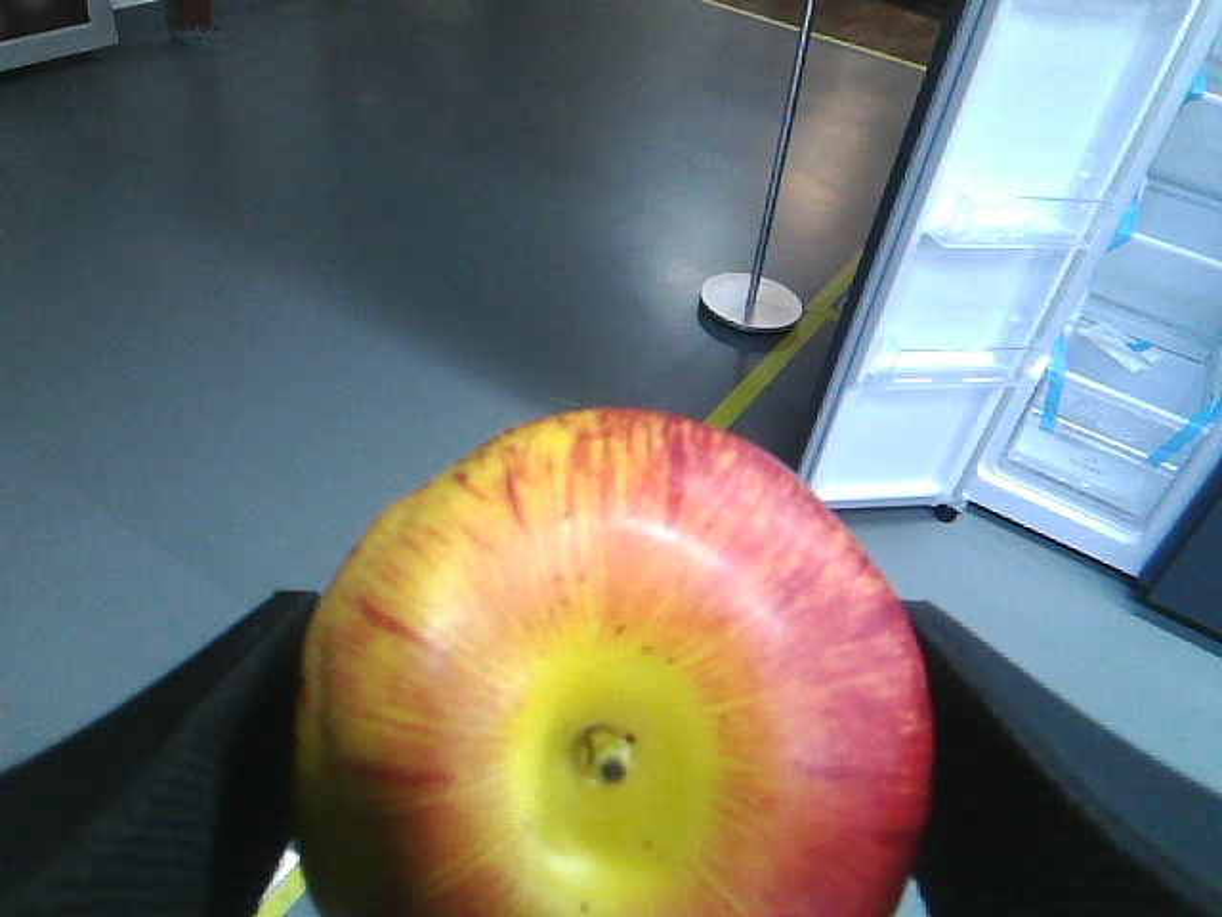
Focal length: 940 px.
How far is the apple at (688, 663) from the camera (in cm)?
10.0
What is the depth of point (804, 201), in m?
3.05
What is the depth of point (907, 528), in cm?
188.5
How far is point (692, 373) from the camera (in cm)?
221.3
